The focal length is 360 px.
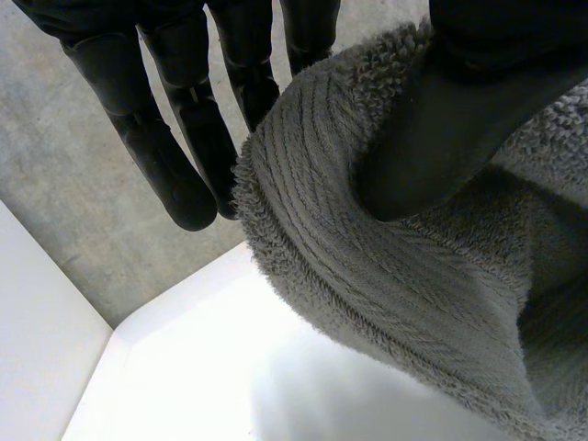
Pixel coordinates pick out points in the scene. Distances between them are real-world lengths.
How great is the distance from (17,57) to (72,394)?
490 millimetres

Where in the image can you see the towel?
[385,275]

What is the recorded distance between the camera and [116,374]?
46.4cm

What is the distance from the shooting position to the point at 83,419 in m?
0.409

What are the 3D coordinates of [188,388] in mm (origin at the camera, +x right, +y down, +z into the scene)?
(-106, 164, 358)

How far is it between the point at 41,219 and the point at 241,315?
0.397 meters

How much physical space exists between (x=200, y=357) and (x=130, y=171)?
356 mm

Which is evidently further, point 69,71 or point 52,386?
point 69,71

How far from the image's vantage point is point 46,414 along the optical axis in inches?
15.78

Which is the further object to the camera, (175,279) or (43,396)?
(175,279)

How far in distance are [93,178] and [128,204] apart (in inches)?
2.64

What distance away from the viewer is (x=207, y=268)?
2.110 ft

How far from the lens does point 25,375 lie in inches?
16.08

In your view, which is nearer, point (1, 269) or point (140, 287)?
point (1, 269)

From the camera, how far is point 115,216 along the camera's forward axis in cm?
61.0

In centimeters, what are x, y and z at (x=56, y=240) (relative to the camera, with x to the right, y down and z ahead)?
(-39.7, 2.8, 59.5)

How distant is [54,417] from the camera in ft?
1.340

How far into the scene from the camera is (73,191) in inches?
23.09
